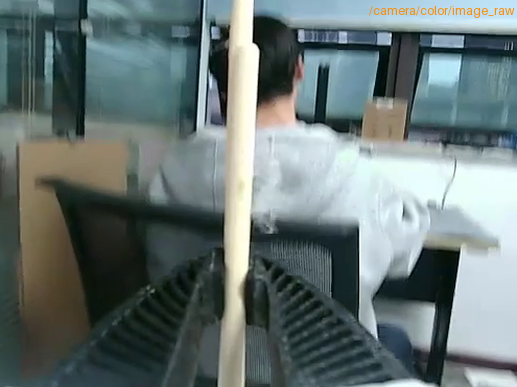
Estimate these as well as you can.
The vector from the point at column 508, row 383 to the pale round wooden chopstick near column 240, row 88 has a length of 2.07 metres.
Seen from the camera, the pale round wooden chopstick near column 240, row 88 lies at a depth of 0.13 metres.
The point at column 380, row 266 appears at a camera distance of 0.75 metres.
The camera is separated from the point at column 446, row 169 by 1.91 metres.
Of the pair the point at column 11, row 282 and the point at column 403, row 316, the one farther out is the point at column 403, row 316.
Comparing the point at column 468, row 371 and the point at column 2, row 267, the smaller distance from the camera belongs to the point at column 2, row 267.
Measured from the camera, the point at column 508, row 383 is 1.81 metres away.
